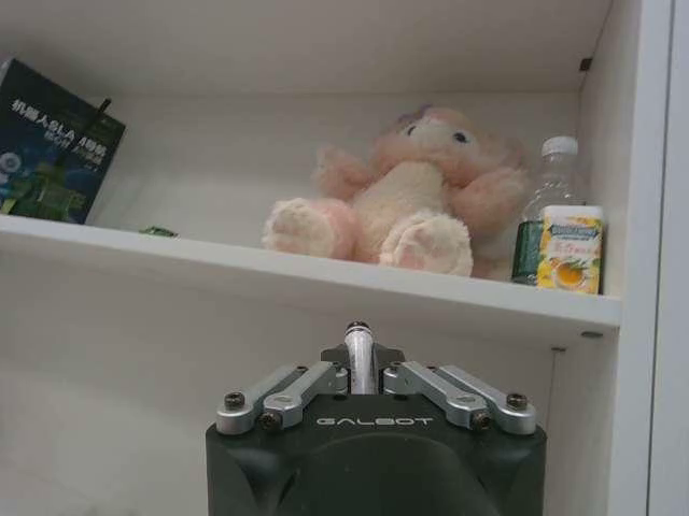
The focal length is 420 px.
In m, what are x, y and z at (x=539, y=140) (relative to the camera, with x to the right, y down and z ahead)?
(0.262, -0.157, 0.547)

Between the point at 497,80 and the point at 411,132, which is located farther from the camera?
the point at 497,80

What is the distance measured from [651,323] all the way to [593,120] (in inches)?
10.55

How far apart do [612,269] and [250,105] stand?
604 mm

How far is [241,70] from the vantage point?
0.66m

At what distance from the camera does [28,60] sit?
76.8cm

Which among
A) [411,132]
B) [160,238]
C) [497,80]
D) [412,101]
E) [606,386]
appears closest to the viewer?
[606,386]

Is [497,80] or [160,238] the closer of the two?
[160,238]

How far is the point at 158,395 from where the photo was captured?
2.018 ft

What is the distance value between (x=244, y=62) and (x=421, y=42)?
273mm

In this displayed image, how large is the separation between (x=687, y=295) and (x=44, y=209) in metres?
0.75

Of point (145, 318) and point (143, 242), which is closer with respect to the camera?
point (143, 242)

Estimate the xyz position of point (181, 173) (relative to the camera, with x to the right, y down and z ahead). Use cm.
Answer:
(-27.1, -14.9, 71.9)

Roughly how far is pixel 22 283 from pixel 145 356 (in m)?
0.33

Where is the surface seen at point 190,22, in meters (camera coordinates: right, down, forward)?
(-0.205, -0.328, 0.574)

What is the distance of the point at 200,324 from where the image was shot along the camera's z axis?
626 mm

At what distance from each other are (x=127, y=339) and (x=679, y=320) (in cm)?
68.2

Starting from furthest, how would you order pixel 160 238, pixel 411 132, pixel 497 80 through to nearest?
pixel 497 80 > pixel 411 132 > pixel 160 238

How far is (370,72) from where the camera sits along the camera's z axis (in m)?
0.60

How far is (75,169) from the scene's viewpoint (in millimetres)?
729

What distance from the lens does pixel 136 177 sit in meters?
0.75

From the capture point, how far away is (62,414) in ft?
2.16

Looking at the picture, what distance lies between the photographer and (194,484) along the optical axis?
56.1 cm
